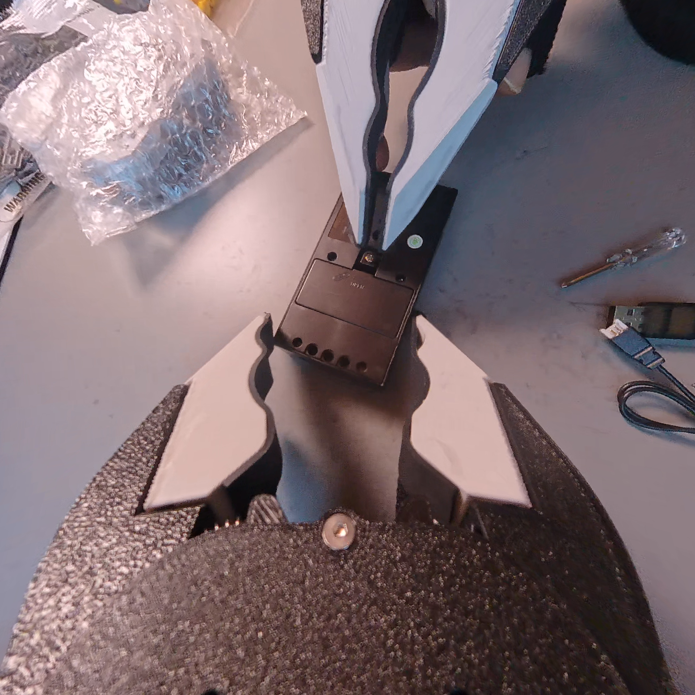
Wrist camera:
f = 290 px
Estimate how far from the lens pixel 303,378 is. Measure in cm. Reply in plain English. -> About 15.5 centimetres.
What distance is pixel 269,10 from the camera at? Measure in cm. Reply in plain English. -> 22.1 centimetres, roughly.
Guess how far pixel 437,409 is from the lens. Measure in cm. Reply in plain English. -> Around 8.3 centimetres.
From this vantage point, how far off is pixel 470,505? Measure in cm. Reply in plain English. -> About 6.2 centimetres.
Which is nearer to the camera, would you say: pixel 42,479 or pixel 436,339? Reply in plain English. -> The nearer one is pixel 436,339.
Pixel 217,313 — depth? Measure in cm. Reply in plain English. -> The depth is 17.0 centimetres.
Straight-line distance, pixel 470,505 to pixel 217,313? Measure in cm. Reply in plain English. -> It's about 15.8 centimetres.
